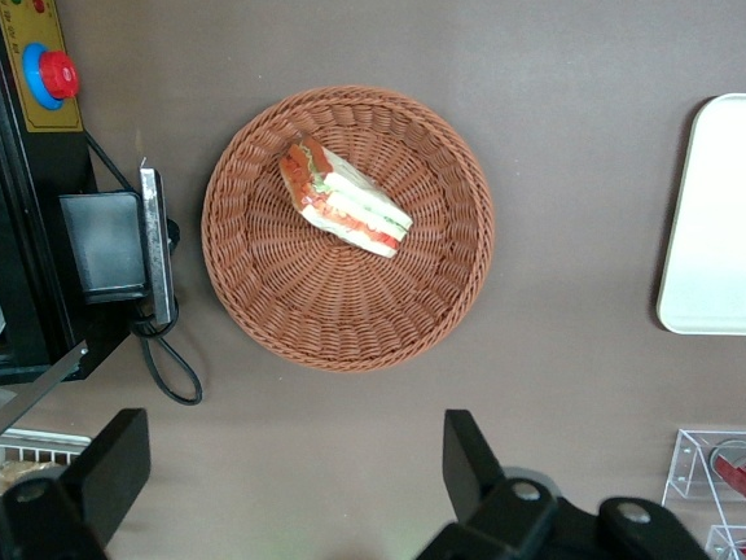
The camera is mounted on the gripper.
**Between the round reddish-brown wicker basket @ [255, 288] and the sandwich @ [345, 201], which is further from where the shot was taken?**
the round reddish-brown wicker basket

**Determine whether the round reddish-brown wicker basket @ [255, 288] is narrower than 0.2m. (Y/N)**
N

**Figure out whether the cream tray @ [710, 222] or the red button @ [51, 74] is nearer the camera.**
the red button

